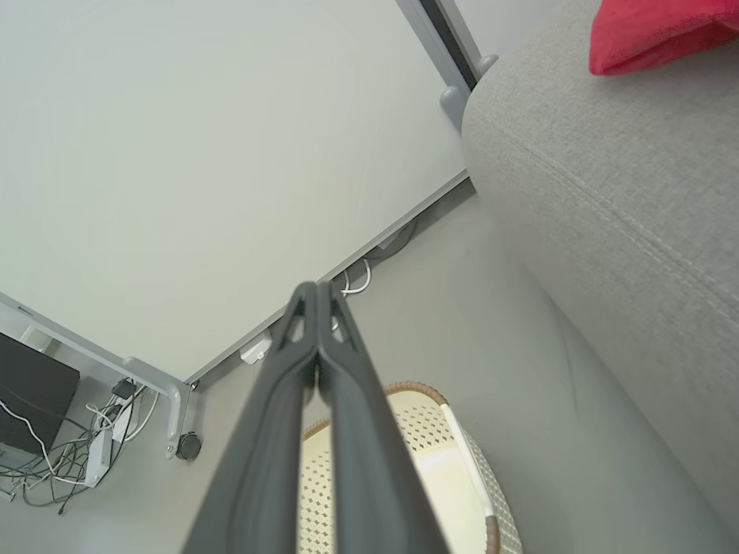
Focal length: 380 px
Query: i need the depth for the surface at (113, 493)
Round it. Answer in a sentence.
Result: The image puts the surface at (113, 493) at a depth of 1.00m.
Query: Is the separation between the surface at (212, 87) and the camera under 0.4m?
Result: No.
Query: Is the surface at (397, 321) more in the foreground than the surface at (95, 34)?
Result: No.
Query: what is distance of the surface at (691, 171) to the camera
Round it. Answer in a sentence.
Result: The z-distance from the camera to the surface at (691, 171) is 0.21m.
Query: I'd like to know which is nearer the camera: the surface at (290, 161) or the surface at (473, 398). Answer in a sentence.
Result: The surface at (290, 161) and the surface at (473, 398) differ in depth, and the closer of them is the surface at (473, 398).
